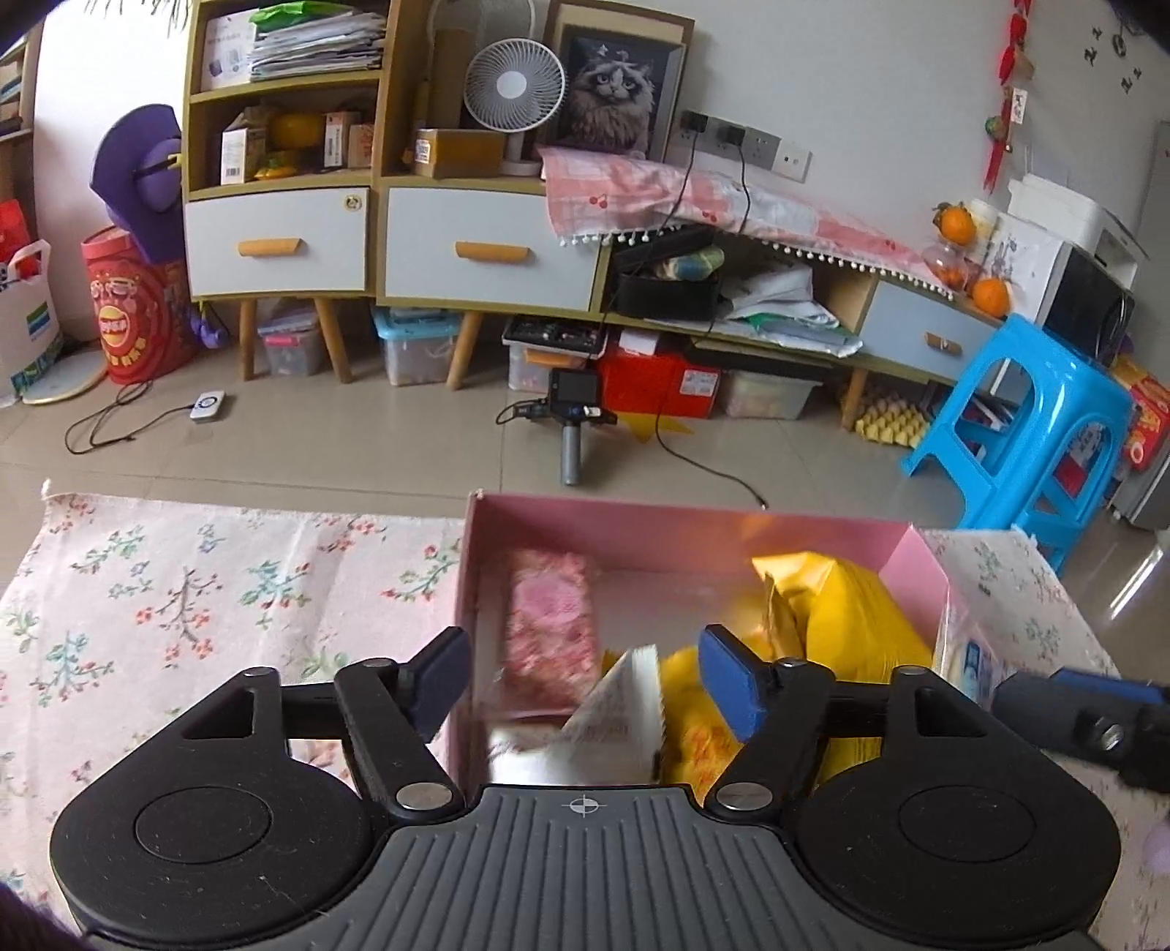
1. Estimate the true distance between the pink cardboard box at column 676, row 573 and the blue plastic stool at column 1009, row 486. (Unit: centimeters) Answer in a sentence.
The distance separating the pink cardboard box at column 676, row 573 and the blue plastic stool at column 1009, row 486 is roughly 90 cm.
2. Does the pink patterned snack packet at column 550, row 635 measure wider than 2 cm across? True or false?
True
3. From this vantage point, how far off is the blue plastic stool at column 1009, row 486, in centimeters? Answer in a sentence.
The blue plastic stool at column 1009, row 486 lies at roughly 79 cm from the camera.
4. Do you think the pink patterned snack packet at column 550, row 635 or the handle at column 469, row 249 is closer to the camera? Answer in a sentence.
Looking at the pink patterned snack packet at column 550, row 635 and the handle at column 469, row 249, what sits nearer the lens is the pink patterned snack packet.
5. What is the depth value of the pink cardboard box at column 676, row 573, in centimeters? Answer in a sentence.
The estimated depth of the pink cardboard box at column 676, row 573 from the camera is 27 cm.
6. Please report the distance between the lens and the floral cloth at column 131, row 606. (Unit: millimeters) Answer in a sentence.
The floral cloth at column 131, row 606 has a depth from the camera of 201 mm.
